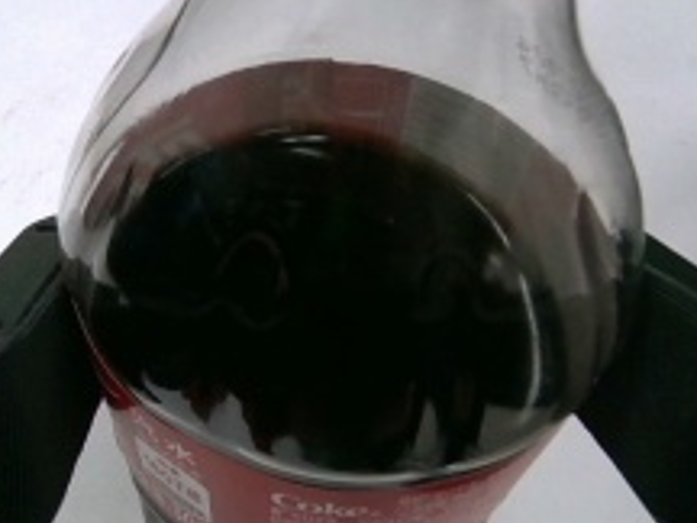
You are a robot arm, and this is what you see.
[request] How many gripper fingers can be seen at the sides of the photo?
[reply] There are two gripper fingers.
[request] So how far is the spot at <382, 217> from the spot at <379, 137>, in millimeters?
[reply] approximately 7mm
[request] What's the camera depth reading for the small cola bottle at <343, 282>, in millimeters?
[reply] approximately 66mm
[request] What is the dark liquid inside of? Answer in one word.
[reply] Bottle
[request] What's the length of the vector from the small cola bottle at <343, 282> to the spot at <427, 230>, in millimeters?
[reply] approximately 9mm
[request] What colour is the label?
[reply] The label is red.
